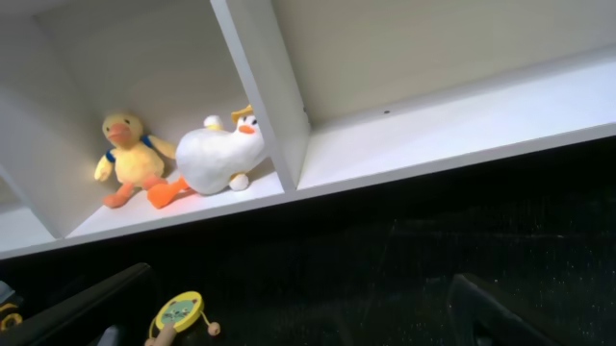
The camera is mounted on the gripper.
**Taking leftward in the camera view as positive, is the sideways position of the rattle drum seen at <178, 312> minus that of the gripper negative or positive?**
positive

**Viewing this photo on a small screen that starts at the top and scrolls down, which of the goose seen at <217, 153> or the rattle drum seen at <178, 312> comes into view first?**
the goose

